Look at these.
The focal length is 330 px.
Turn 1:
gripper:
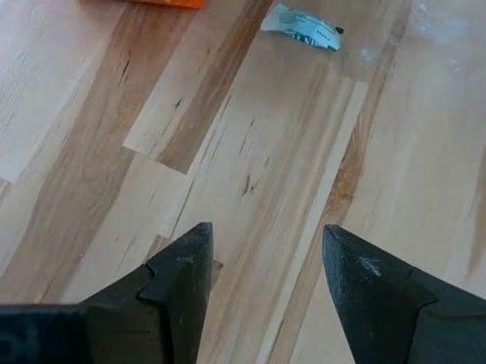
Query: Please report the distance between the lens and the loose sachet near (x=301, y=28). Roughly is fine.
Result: About 9 inches.
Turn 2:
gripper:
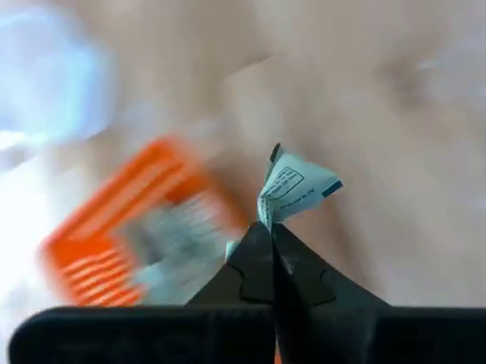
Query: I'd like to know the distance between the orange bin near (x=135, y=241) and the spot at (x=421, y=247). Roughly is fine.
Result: About 7 inches.
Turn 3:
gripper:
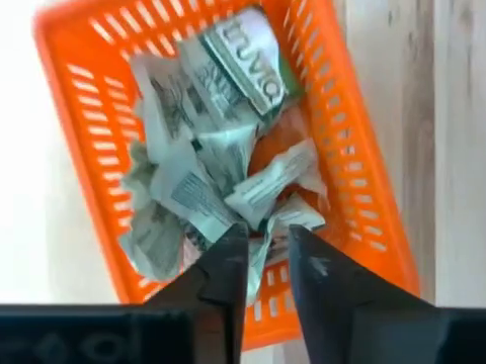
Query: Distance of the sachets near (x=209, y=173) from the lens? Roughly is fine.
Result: About 6 inches.
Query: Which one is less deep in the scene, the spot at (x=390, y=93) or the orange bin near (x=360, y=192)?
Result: The orange bin near (x=360, y=192).
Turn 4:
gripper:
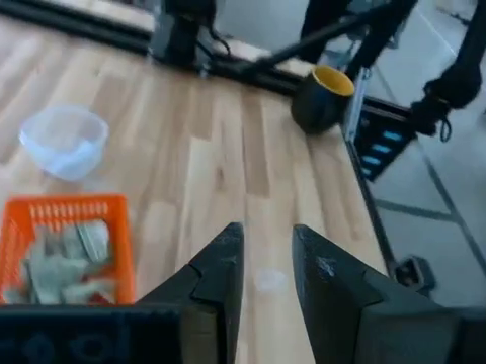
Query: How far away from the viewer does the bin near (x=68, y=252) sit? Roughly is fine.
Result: About 13 inches.
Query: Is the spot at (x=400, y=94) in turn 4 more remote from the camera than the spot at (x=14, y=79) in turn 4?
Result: Yes.
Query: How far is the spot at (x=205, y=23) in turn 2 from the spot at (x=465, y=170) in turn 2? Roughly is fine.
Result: About 8 inches.
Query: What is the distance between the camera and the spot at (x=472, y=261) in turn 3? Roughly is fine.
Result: About 7 inches.
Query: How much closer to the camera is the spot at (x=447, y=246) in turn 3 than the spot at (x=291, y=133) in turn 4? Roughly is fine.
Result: 18 inches.
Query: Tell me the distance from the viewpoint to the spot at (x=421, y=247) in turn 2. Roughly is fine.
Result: About 8 inches.
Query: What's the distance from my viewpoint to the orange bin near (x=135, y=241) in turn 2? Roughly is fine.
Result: About 8 inches.
